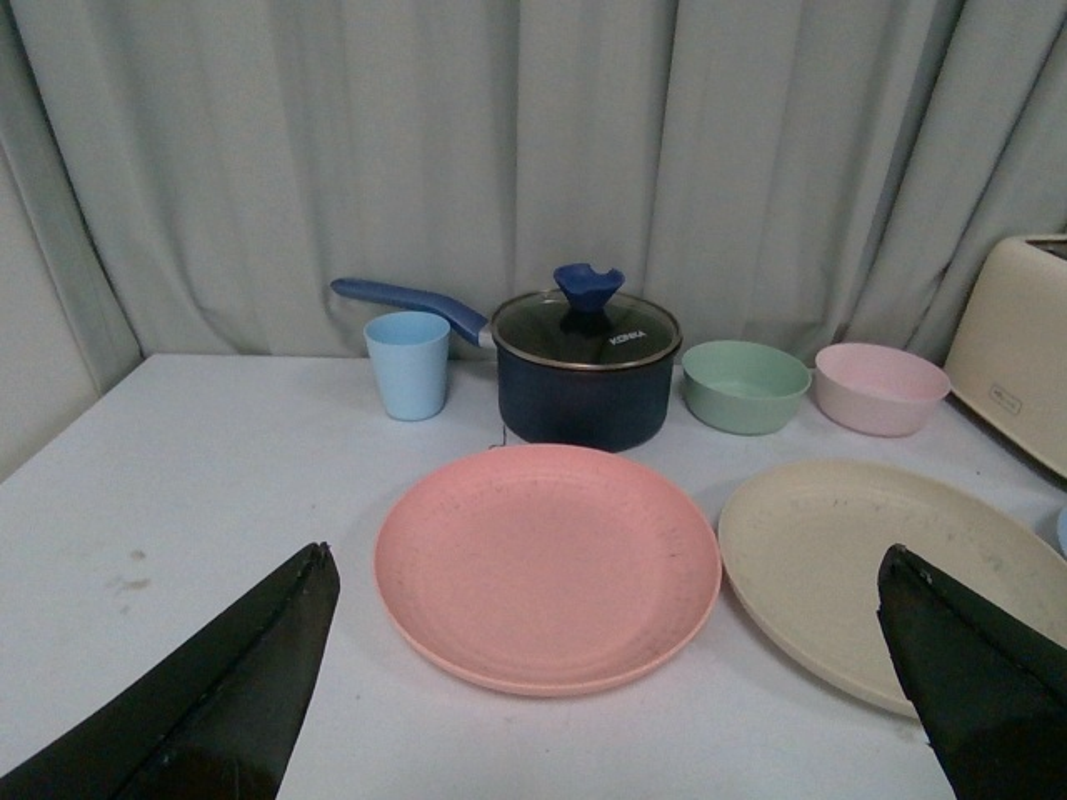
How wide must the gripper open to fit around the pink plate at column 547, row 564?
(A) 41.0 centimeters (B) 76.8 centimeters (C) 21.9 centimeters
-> (C) 21.9 centimeters
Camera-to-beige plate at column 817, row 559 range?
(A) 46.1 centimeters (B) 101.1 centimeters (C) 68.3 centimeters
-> (A) 46.1 centimeters
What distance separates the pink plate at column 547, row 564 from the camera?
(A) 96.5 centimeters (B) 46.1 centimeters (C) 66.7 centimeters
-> (B) 46.1 centimeters
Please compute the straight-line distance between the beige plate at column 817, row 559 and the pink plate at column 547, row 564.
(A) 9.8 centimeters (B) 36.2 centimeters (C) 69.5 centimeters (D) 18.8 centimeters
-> (D) 18.8 centimeters
